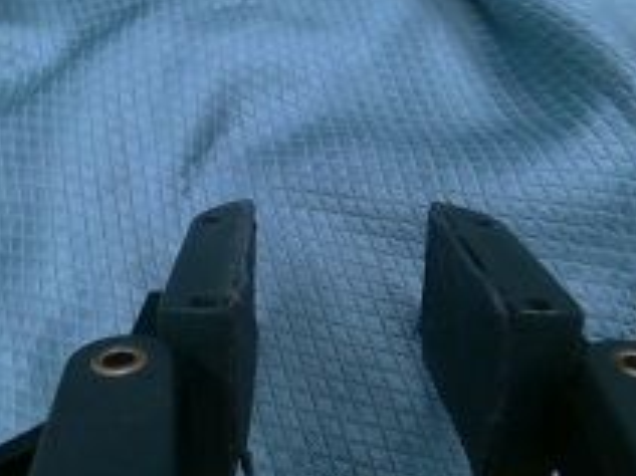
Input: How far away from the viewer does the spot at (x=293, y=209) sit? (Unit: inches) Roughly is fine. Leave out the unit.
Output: 5
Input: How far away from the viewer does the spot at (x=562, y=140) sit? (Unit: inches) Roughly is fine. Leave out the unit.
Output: 5
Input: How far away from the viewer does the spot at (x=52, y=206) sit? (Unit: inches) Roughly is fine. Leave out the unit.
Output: 5
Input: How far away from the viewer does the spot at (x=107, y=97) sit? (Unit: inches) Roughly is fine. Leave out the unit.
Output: 5
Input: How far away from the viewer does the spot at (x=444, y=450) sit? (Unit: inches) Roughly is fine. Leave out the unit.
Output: 4
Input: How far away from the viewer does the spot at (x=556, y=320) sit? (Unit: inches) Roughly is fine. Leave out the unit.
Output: 3
